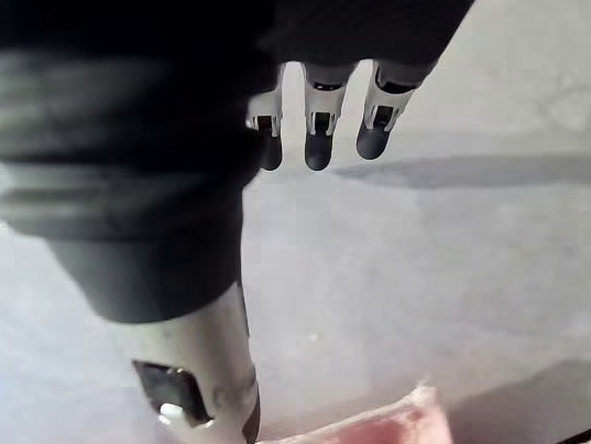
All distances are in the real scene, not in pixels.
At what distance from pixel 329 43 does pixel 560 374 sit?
304mm

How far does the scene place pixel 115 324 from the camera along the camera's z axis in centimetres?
6.7

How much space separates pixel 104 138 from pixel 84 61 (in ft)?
0.035

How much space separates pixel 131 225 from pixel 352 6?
56mm

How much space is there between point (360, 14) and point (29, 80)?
5.6 cm

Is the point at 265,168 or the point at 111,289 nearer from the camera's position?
the point at 111,289

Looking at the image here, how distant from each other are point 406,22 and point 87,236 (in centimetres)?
7.4

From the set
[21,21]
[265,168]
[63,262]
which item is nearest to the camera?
[21,21]

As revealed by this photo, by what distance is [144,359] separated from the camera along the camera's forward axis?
7.2 centimetres

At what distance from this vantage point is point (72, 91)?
0.151 ft

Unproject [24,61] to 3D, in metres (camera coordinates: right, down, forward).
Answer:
(-0.034, -0.020, 0.042)

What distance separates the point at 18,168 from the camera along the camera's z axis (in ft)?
0.170

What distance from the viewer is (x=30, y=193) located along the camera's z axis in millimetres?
54

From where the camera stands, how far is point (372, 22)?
0.068 metres

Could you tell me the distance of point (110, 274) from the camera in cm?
6.0

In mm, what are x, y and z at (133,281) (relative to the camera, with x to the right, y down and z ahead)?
(-30, 11, 61)

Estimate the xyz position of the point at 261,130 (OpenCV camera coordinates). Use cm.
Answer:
(-1.4, -3.7, 13.6)

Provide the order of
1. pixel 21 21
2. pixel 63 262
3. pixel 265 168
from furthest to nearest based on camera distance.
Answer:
pixel 265 168, pixel 63 262, pixel 21 21

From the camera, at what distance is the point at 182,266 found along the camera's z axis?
0.063 meters

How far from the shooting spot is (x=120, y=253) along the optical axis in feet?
0.192

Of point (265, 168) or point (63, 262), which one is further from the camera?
point (265, 168)
